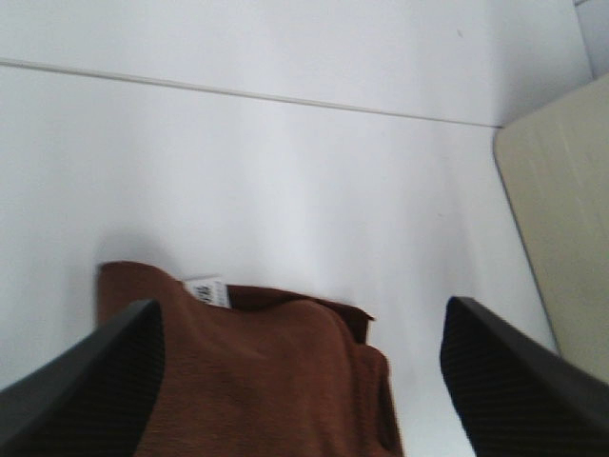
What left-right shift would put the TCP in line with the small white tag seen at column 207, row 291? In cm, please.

About 5.2 cm left, I think.

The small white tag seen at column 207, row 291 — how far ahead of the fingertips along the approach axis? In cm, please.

Estimated 13.2 cm.

